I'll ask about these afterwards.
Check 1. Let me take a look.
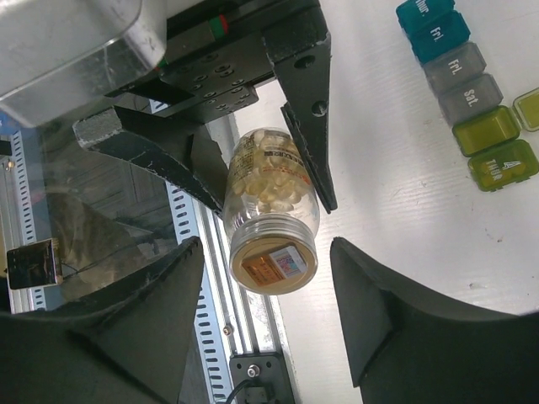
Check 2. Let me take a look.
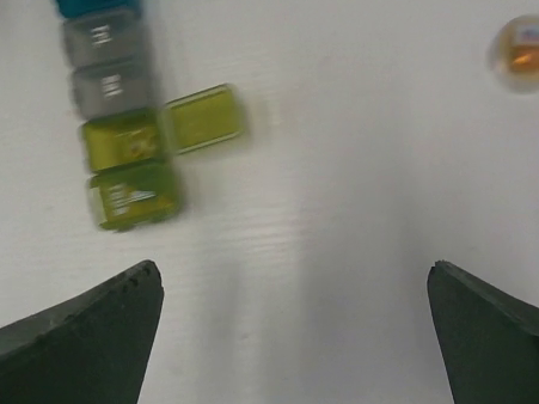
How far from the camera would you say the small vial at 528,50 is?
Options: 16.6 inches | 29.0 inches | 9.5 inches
9.5 inches
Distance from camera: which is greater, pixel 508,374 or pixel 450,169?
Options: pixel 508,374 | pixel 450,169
pixel 450,169
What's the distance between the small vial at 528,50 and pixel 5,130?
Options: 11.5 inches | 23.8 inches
11.5 inches
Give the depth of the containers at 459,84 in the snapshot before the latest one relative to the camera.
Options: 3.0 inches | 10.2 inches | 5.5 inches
10.2 inches
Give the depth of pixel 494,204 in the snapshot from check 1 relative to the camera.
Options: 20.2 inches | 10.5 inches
10.5 inches
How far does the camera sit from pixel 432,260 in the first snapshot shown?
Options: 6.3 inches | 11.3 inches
11.3 inches
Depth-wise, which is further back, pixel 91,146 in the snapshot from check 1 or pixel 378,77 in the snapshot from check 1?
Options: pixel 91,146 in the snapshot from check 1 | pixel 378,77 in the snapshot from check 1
pixel 378,77 in the snapshot from check 1
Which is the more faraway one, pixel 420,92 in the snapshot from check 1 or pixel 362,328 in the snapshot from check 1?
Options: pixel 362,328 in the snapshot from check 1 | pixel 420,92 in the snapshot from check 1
pixel 420,92 in the snapshot from check 1
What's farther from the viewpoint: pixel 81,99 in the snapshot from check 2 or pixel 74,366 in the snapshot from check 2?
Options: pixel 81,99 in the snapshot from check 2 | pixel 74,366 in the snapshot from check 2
pixel 81,99 in the snapshot from check 2
